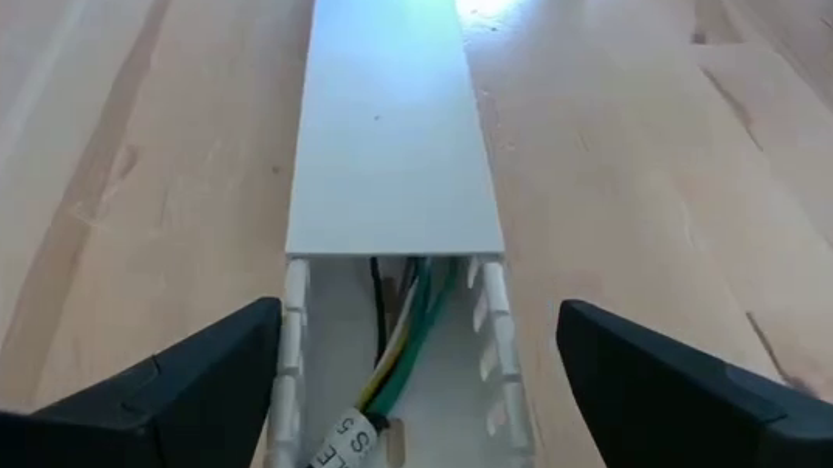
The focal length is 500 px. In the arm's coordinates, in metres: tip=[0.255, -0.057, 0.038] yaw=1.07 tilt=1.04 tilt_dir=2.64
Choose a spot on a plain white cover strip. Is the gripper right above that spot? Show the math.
Plain white cover strip: at (393, 194)
Where the gripper would land: (415, 400)
Offset right in the picture ≈ -0.006 m
Offset up in the picture ≈ 0.031 m
Picture right, in the arm's axes = (cos(yaw), sin(yaw)) = (cos(1.07), sin(1.07)) = (0.480, 0.877)
Picture up, in the arm's axes = (-sin(yaw), cos(yaw)) = (-0.877, 0.480)
Move = offset right · picture right + offset up · picture up = -0.006 · (0.480, 0.877) + 0.031 · (-0.877, 0.480) = (-0.030, 0.010) m
Goal = tip + move = (0.255, -0.057) + (-0.030, 0.010) = (0.225, -0.047) m
Length of the move = √((-0.030)² + 0.010²) = 0.032 m
Lined up (within 0.02 m)? 0.032 ≥ 0.02, so no
